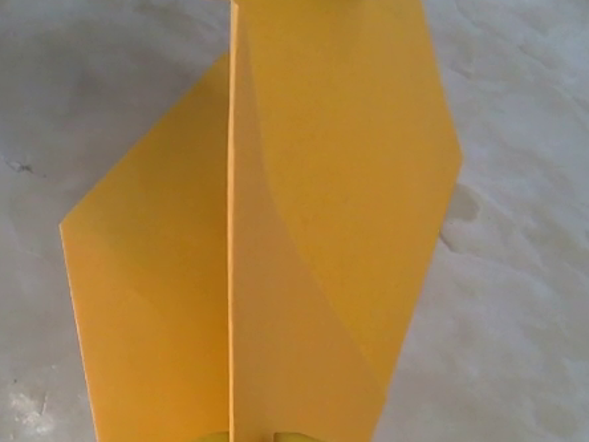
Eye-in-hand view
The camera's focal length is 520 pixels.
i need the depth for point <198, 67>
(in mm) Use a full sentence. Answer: Point <198, 67> appears at a camera distance of 194 millimetres.
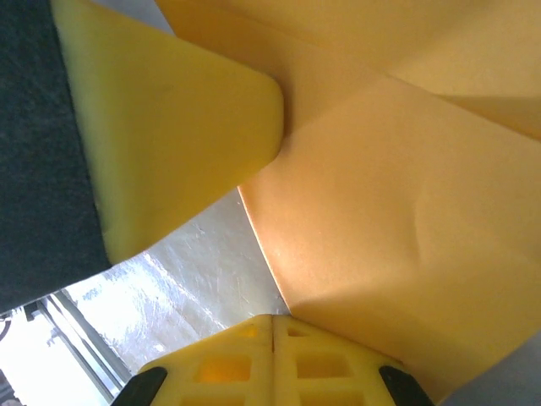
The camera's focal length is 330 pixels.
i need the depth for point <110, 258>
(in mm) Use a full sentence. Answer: Point <110, 258> appears at a camera distance of 48 millimetres.
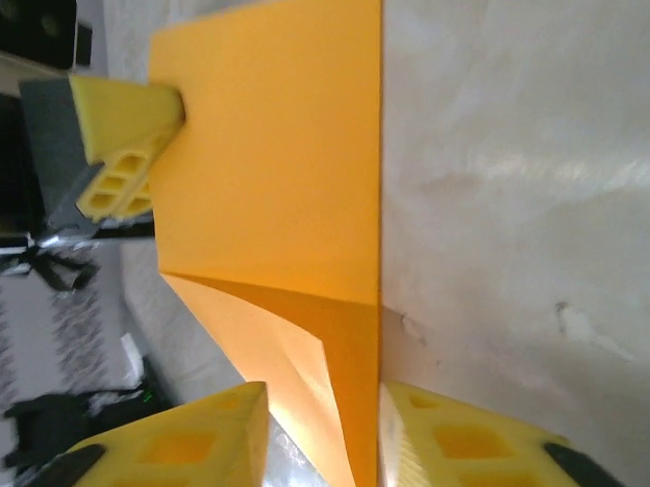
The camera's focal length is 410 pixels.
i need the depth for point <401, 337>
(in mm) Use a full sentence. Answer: Point <401, 337> appears at a camera distance of 135 millimetres.
